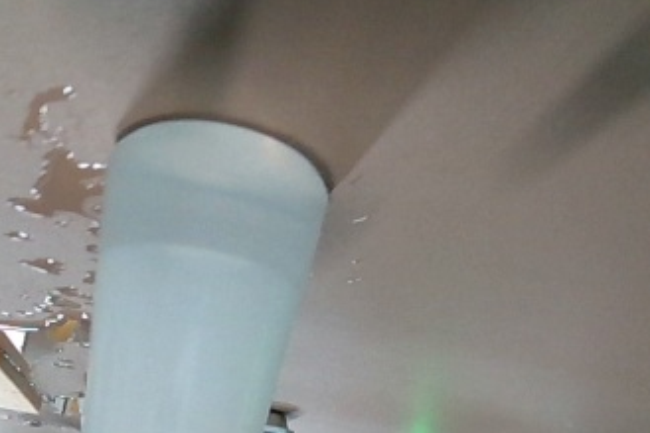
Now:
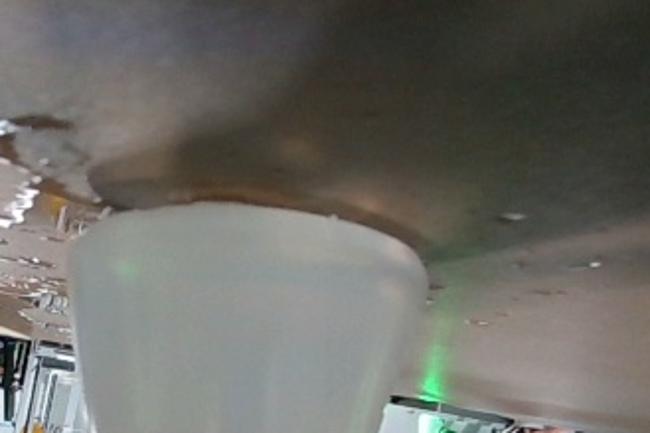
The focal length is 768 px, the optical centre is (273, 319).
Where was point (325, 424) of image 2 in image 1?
[197, 238]
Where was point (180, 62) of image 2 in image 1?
[113, 40]
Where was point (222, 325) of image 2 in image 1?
[143, 186]
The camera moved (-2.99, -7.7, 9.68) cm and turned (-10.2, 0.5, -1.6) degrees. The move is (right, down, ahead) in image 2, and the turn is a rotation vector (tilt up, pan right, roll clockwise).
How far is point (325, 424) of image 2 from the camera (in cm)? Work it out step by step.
Same point in image 1: (197, 238)
Lens distortion: small
With the camera's turn undone = (197, 238) rotated by (10.2, -0.5, 1.6) degrees = (192, 93)
Parallax in y = 93 − 424 = -331 px
Pixels from centre = 93 − 319 = -226 px
Depth = (focal length × move down − pixels from centre × move ahead) ÷ parallax = (768 × (-7.7) − (-226) × 9.68) ÷ (-331) = (-5913.6 − (-2187.68)) ÷ (-331) = -3725.92 ÷ (-331) = 11.3 cm
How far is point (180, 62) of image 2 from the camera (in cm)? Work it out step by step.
Same point in image 1: (113, 40)
Lens distortion: small
With the camera's turn undone = (113, 40) rotated by (10.2, -0.5, 1.6) degrees = (102, -133)
Parallax in y = -133 − 62 = -195 px
Pixels from centre = -133 − 319 = -452 px
Depth = (focal length × move down − pixels from centre × move ahead) ÷ parallax = (768 × (-7.7) − (-452) × 9.68) ÷ (-195) = (-5913.6 − (-4375.36)) ÷ (-195) = -1538.24 ÷ (-195) = 7.9 cm
